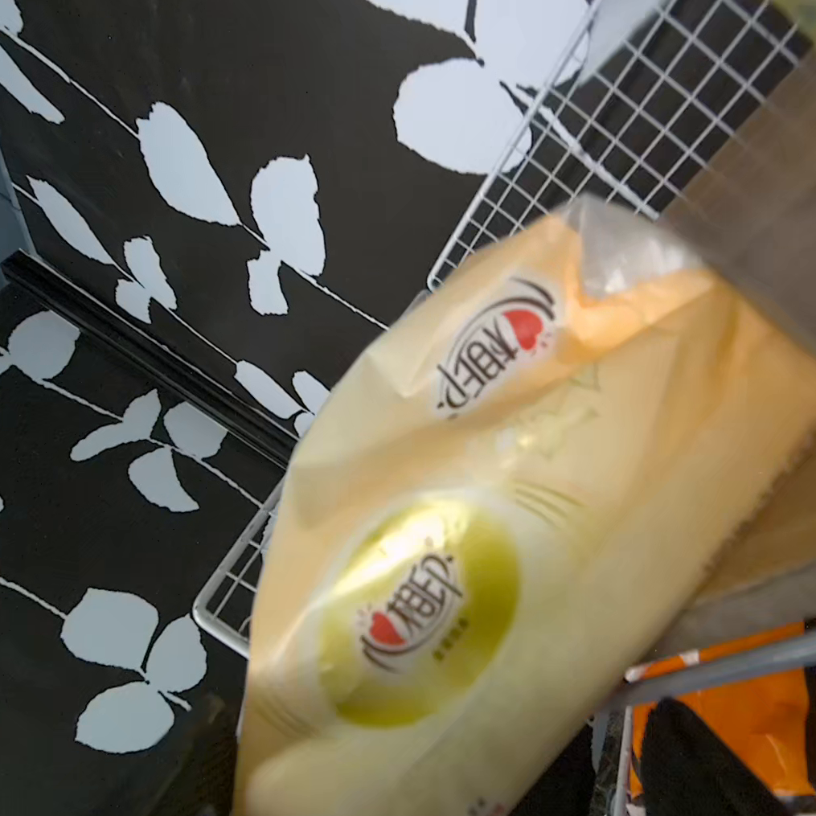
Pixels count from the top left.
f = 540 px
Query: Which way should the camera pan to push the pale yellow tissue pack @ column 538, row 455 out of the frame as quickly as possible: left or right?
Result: Left
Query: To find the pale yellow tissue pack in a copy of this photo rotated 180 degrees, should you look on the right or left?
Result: Left
